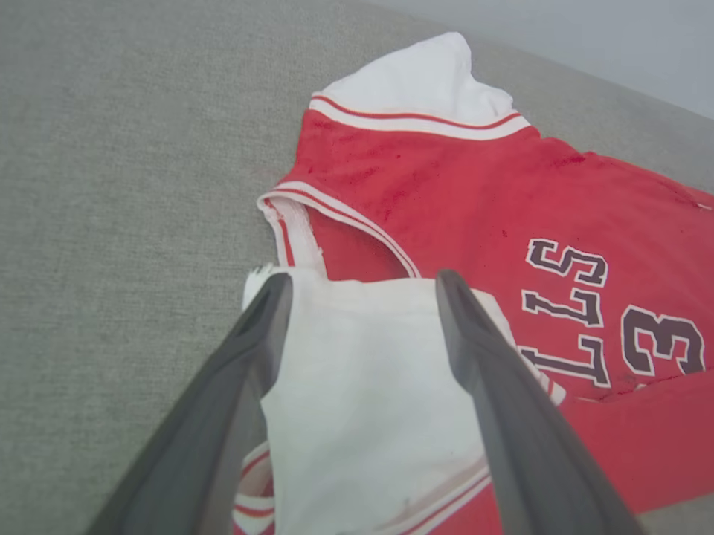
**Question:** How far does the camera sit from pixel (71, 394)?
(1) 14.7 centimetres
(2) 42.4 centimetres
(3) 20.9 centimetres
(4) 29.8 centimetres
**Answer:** (1) 14.7 centimetres

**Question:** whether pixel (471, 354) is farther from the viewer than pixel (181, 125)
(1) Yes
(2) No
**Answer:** (2) No

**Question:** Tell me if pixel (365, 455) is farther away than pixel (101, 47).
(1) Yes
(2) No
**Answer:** (2) No

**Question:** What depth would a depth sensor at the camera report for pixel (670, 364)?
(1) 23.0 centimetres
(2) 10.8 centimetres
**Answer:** (1) 23.0 centimetres

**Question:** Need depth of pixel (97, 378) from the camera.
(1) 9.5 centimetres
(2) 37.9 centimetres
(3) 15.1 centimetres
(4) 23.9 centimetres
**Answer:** (3) 15.1 centimetres

